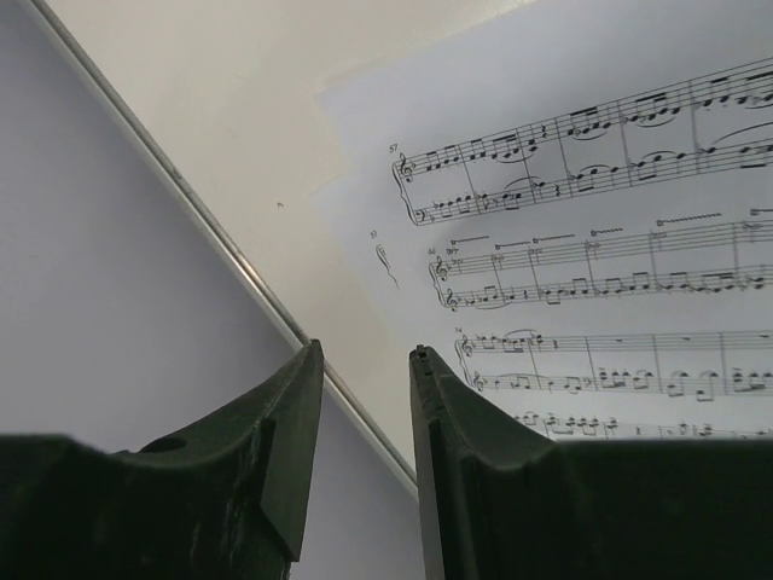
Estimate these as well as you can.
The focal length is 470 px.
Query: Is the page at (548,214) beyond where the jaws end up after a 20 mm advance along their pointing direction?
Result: yes
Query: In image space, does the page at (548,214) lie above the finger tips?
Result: Yes.
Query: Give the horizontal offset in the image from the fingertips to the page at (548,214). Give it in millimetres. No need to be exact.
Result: It comes to 65 mm to the right.
